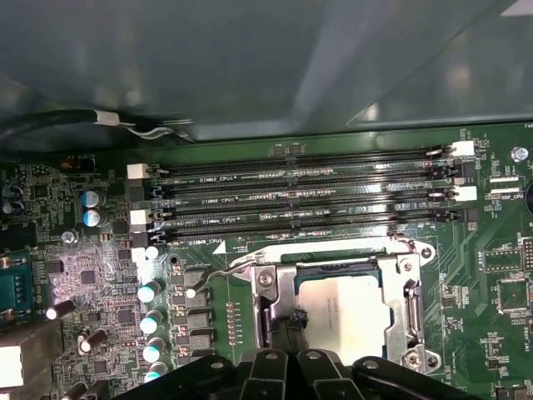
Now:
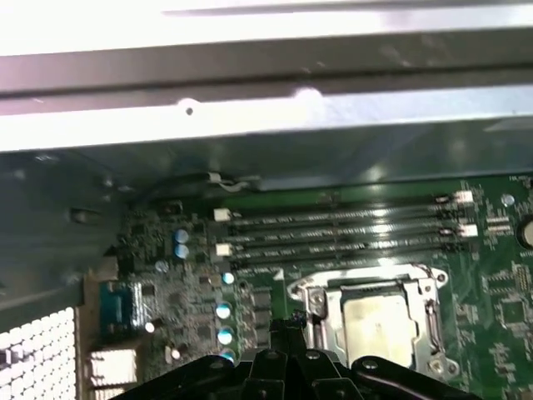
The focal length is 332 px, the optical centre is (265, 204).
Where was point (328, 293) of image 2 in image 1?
[280, 272]
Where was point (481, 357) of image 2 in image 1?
[470, 349]
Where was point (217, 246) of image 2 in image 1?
[131, 212]
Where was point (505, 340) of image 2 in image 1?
[501, 328]
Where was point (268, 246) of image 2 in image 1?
[206, 212]
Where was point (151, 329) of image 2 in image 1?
[53, 315]
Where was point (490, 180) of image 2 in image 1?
[498, 127]
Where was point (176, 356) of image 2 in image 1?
[85, 347]
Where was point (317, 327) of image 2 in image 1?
[266, 312]
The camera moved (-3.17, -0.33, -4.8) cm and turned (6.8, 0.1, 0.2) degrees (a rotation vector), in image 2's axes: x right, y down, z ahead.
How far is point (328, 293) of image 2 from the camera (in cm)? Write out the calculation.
Same point in image 1: (280, 272)
Lens distortion: small
With the camera's turn undone = (280, 272) rotated by (-6.8, -0.1, -0.2) degrees = (280, 314)
Parallax in x = 280 - 328 = -48 px
Pixels from centre = 280 - 265 = 15 px
Depth = (focal length × move right - pixels from centre × move ahead) / parallax = (332 × (-3.17) - 15 × (-4.8)) / (-48) = (-1052.44 - (-72)) / (-48) = -980.44 / (-48) = 20.4 cm
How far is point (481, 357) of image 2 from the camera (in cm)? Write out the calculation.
Same point in image 1: (470, 349)
Lens distortion: small
With the camera's turn undone = (470, 349) rotated by (-6.8, -0.1, -0.2) degrees = (483, 398)
Parallax in y = 398 - 357 = 41 px
Pixels from centre = 398 - 204 = 194 px
Depth = (focal length × move down - pixels from centre × move ahead) / parallax = (332 × (-0.33) - 194 × (-4.8)) / 41 = (-109.56 - (-931.2)) / 41 = 821.64 / 41 = 20.0 cm
